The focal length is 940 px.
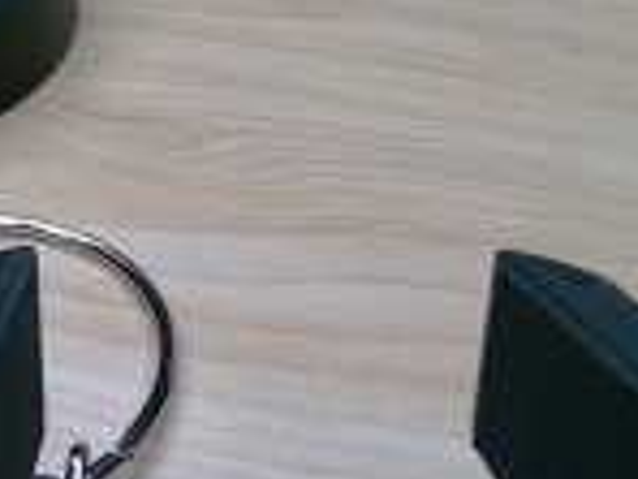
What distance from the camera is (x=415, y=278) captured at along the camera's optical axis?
210 millimetres

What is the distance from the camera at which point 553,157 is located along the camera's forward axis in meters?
0.249

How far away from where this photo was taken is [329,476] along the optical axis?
0.551 ft

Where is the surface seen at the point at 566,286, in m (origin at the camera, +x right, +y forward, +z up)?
(0.024, 0.098, -0.005)

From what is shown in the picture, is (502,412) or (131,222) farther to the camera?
(131,222)

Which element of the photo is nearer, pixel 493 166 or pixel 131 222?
pixel 131 222

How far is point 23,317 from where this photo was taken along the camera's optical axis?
0.304 feet

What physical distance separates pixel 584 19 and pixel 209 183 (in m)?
0.142

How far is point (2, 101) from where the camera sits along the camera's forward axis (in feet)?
0.781

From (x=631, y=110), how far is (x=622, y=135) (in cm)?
1.4

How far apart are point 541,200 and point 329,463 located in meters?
0.095

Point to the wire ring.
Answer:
[165, 351]

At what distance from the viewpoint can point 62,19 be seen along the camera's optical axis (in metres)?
0.257

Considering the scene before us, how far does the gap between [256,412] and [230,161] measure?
3.08 inches

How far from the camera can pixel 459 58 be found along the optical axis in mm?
281

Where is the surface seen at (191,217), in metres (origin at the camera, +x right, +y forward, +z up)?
(-0.030, 0.217, 0.005)

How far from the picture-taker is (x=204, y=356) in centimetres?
18.6
